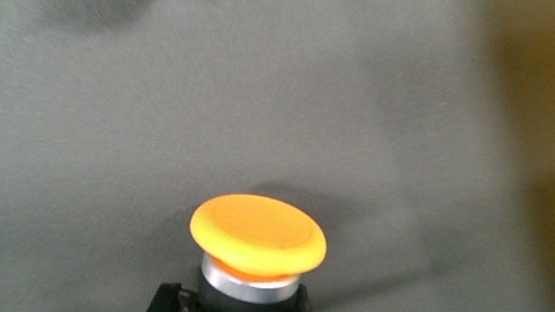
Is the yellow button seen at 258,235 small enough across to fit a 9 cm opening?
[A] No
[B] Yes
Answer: B
